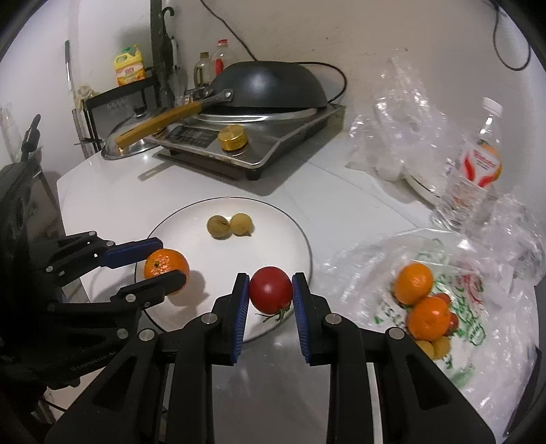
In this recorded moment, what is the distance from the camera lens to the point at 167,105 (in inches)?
32.86

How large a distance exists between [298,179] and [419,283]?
0.822 feet

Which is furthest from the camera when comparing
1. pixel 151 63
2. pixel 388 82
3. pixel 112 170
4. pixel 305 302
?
pixel 151 63

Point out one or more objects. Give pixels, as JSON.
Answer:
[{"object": "plastic bag", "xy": [477, 341]}]

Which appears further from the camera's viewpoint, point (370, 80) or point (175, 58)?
point (175, 58)

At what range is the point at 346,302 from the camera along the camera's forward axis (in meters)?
0.154

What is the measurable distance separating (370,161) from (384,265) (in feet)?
0.798

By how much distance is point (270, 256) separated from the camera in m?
0.222

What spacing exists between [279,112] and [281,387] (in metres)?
0.405

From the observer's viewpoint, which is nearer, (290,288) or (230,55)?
(290,288)

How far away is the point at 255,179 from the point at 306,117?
16.1 centimetres

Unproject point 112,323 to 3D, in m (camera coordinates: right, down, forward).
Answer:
(-0.095, 0.060, 0.089)

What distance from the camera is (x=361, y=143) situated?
1.105 feet

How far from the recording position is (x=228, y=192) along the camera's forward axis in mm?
323

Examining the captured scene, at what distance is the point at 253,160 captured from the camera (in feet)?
0.865

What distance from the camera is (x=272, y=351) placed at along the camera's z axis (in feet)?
0.516

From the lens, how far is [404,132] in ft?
0.778

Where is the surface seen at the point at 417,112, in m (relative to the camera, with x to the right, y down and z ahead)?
(0.198, -0.149, 0.202)
